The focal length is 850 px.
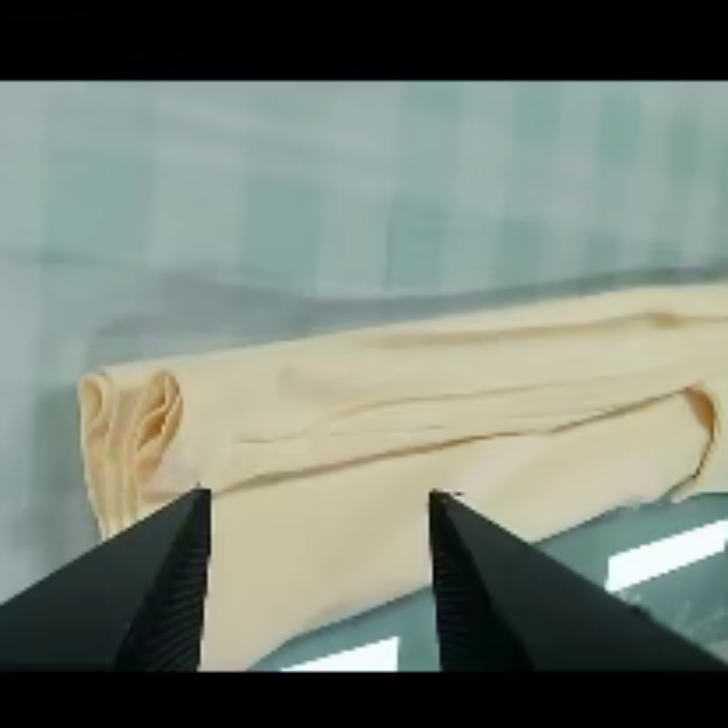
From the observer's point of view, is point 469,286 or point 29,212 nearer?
point 29,212

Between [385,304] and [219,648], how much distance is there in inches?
6.35

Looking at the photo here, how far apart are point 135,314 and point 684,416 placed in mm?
407

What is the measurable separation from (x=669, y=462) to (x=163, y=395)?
38.1 cm

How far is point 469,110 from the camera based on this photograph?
0.397 m

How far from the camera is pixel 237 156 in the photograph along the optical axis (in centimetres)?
31.4

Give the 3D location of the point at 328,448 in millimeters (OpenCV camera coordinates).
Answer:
(-15, 36, 362)

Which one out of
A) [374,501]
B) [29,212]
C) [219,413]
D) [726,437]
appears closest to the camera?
[29,212]

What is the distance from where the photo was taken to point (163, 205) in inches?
11.64

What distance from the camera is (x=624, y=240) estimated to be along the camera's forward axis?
49.9 centimetres

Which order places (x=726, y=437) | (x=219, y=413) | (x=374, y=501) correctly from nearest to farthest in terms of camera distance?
(x=219, y=413) < (x=374, y=501) < (x=726, y=437)

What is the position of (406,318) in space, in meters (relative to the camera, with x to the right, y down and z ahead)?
(0.019, -0.021, 0.385)

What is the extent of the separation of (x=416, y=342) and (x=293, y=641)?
0.474 ft

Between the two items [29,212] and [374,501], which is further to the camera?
[374,501]

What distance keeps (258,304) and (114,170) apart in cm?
7.6

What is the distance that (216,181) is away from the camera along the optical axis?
309mm

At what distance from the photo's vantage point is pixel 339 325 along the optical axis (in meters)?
0.358

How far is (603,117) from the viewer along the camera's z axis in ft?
1.536

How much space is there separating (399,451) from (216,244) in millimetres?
138

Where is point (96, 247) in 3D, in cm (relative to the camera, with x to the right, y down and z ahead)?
(-8.9, -3.9, 28.0)

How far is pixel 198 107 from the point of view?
30.1 centimetres

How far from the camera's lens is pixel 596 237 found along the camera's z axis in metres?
0.479
